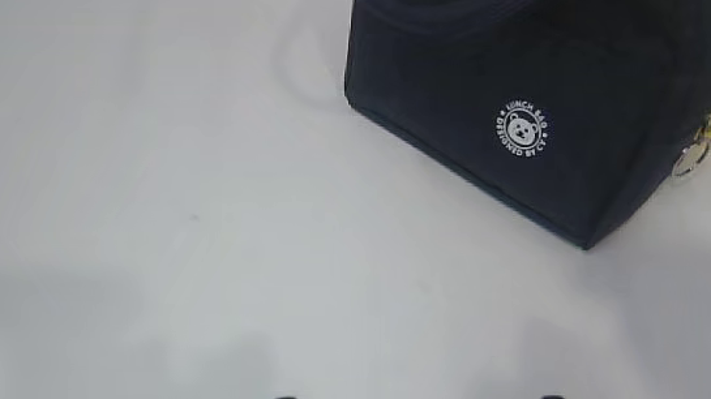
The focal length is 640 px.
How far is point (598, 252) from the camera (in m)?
0.388
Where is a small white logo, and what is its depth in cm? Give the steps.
Pixel: (519, 124)
Edges: (503, 109), (543, 149)
Apparent size = √((543 - 503)² + (149 - 109)²) = 57 px
Actual size ≈ 3.1 cm
Depth = focal length × actual size / apparent size = 640 × 3.1 / 57 = 34.8 cm
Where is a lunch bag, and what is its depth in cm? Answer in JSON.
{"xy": [560, 93], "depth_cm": 33.1}
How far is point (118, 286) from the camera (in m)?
0.346
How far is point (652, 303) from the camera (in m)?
0.369
